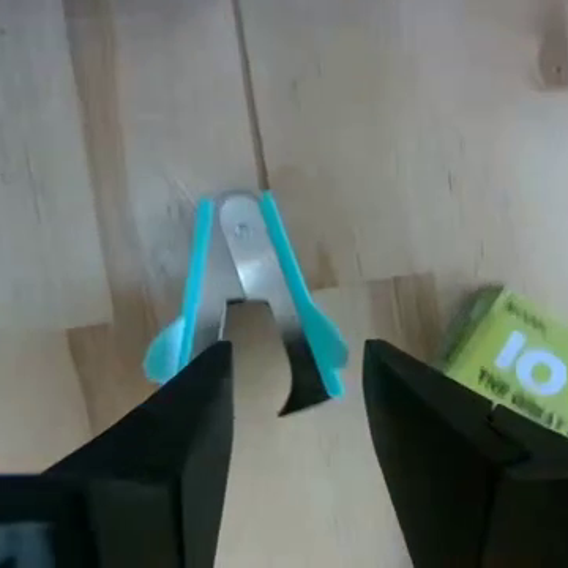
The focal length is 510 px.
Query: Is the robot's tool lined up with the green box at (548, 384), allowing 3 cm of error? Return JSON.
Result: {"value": false}
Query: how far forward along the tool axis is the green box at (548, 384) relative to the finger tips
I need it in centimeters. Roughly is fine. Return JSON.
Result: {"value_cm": 2}
